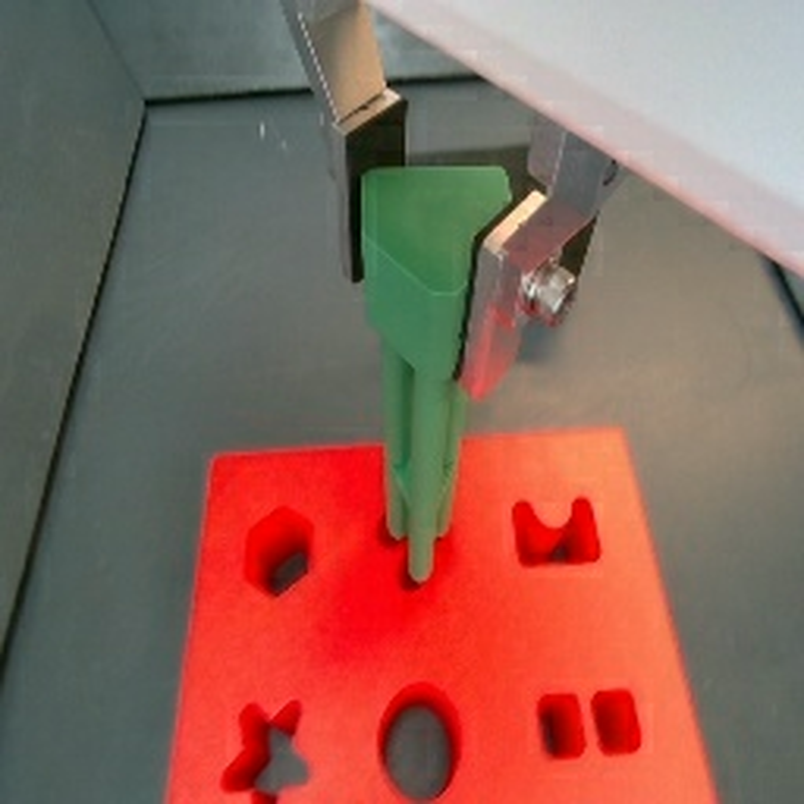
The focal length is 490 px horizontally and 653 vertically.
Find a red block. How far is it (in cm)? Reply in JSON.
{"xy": [541, 642], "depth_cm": 22.8}
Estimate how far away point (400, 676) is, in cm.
22.3
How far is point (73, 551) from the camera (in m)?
0.303
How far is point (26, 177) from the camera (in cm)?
34.9
